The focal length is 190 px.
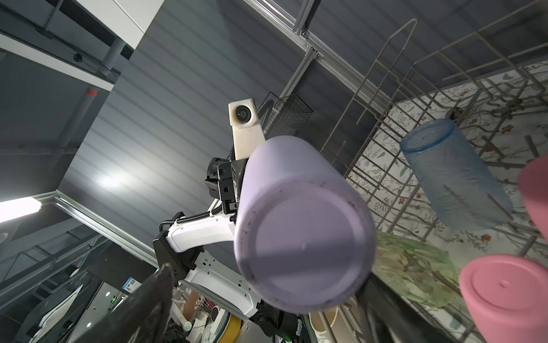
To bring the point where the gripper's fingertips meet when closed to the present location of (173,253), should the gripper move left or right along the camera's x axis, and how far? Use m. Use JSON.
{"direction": "left", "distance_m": 0.204}

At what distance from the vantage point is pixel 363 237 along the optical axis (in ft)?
0.242

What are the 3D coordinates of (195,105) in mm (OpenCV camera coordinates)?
(-268, -229, 759)

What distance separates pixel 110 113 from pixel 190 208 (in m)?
0.457

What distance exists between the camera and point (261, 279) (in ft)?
0.261

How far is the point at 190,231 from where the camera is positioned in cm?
41.0

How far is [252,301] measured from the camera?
49.1 cm

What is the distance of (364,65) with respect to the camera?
0.711 metres

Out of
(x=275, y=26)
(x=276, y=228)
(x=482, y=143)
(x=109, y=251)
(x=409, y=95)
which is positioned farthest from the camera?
(x=109, y=251)

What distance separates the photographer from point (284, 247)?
76 mm

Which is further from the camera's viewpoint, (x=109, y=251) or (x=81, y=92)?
(x=81, y=92)

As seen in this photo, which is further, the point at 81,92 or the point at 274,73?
the point at 81,92

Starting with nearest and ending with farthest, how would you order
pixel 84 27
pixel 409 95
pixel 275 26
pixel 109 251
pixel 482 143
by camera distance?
pixel 482 143 → pixel 409 95 → pixel 275 26 → pixel 109 251 → pixel 84 27

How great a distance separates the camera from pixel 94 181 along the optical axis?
757mm

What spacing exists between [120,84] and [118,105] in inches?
3.03

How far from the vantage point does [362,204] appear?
73mm

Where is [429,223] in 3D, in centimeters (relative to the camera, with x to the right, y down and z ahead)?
(32.4, 10.4, 37.3)

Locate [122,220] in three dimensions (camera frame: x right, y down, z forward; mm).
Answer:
(-573, 204, 778)

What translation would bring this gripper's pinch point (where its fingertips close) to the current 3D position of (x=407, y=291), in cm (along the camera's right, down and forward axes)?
(19.9, 11.0, 16.9)

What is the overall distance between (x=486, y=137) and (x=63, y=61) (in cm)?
246.6

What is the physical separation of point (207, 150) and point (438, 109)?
0.757 meters

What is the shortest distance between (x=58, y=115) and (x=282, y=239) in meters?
3.123

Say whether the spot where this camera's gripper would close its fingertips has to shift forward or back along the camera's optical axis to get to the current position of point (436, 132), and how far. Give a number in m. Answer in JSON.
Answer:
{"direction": "forward", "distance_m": 0.163}

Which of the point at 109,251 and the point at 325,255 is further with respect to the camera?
the point at 109,251

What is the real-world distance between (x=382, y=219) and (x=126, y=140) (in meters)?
0.904

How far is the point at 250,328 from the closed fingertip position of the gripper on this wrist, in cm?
85.4

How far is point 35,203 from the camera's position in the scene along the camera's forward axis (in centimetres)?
63.7
